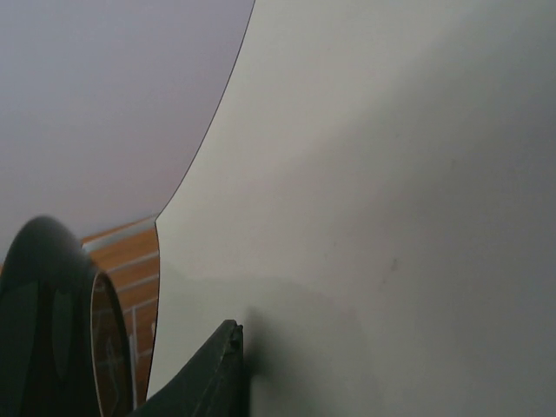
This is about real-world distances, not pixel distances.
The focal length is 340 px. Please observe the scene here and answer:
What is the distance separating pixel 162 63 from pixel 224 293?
38.4cm

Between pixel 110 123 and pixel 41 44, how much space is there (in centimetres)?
11.2

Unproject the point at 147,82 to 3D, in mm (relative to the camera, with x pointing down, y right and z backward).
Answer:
(-161, -168, -435)

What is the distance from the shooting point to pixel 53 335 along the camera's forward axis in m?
0.172

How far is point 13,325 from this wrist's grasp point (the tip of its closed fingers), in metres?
0.139

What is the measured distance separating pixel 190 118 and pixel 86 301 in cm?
33.2

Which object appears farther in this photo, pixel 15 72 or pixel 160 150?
pixel 160 150

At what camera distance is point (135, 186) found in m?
0.524

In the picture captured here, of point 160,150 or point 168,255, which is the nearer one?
point 168,255

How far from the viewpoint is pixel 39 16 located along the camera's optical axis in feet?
1.198

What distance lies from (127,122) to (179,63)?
108 millimetres

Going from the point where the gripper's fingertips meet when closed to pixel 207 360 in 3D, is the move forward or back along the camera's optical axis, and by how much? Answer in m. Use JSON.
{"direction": "back", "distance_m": 0.027}

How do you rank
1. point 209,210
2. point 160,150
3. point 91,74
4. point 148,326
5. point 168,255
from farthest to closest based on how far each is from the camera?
point 160,150, point 91,74, point 148,326, point 168,255, point 209,210

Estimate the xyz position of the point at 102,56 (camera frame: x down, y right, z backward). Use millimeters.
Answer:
(-180, -210, -404)

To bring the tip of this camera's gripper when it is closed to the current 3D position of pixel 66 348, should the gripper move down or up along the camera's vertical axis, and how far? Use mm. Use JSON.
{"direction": "down", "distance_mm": 42}

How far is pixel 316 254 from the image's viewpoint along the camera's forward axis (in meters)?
0.097

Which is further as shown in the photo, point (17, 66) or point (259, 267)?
point (17, 66)

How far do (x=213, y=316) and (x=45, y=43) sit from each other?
41.2 centimetres

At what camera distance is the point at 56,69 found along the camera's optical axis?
399mm

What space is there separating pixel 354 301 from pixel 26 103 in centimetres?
49.1

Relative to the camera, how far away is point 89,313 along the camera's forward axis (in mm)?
203

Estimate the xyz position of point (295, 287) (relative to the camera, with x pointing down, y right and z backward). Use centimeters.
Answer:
(2.3, 0.5, -9.8)

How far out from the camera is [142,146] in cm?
48.7

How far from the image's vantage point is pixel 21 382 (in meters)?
0.150

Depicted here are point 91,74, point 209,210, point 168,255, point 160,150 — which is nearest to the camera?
point 209,210

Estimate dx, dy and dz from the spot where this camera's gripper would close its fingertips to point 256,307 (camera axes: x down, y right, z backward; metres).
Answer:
(0.000, -0.008, -0.014)

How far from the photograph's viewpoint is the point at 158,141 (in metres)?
0.489
